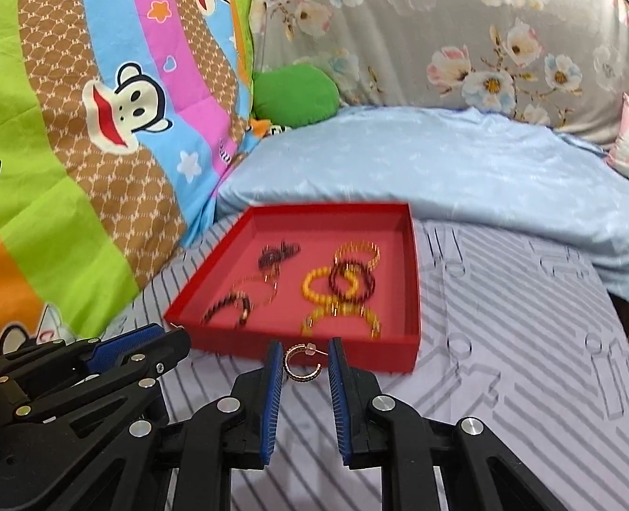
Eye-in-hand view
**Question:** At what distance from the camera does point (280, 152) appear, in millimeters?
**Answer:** ~702 mm

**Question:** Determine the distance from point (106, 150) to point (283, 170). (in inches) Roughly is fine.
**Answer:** ~14 in

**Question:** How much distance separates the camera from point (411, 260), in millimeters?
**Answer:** ~301 mm

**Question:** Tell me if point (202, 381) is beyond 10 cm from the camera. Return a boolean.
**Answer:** True

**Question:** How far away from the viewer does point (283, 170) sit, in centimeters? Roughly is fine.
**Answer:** ~58 cm

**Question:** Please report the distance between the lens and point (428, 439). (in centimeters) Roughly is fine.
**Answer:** ~6 cm

